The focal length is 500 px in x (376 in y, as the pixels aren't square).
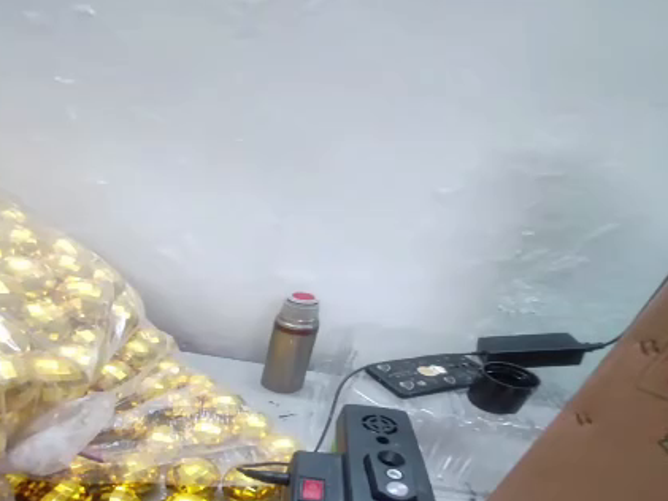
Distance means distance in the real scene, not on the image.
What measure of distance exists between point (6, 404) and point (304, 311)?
0.41 metres

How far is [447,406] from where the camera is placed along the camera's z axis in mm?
523

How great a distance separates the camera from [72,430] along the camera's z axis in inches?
12.70

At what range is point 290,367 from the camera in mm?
687

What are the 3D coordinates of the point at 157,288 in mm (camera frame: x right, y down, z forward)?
(-281, 77, 778)

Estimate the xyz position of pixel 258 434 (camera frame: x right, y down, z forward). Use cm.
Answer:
(-8.5, 27.8, 52.2)

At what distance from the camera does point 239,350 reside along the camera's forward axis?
0.80m

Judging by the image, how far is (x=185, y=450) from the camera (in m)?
0.47

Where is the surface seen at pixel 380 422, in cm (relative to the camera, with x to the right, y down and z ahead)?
(3.3, 14.9, 31.0)

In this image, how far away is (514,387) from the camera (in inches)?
20.40

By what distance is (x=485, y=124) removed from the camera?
2.335 ft

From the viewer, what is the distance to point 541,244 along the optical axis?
778 millimetres

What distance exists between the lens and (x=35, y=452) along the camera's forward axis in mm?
296
